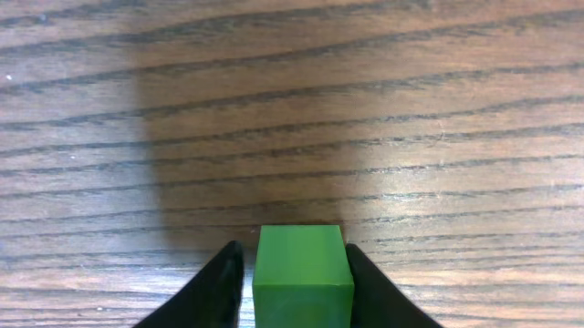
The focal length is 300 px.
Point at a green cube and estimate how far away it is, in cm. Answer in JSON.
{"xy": [303, 278], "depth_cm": 7.8}
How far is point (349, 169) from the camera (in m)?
0.094
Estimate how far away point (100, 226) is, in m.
0.102
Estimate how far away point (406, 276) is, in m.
0.110
